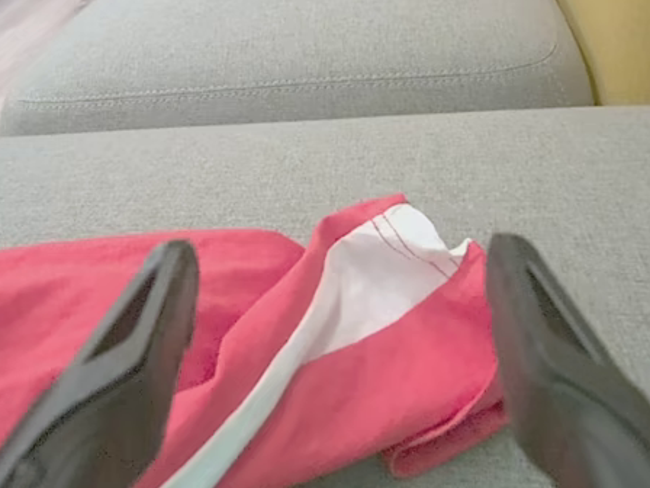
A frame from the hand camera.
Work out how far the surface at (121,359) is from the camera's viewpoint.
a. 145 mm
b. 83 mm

b. 83 mm

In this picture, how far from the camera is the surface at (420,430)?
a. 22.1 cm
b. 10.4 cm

a. 22.1 cm

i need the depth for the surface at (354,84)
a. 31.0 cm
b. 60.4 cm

b. 60.4 cm

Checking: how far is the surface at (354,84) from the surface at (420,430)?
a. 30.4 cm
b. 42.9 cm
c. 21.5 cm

b. 42.9 cm

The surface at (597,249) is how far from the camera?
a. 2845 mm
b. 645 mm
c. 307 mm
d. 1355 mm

c. 307 mm

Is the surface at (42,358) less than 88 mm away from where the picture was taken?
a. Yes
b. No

b. No

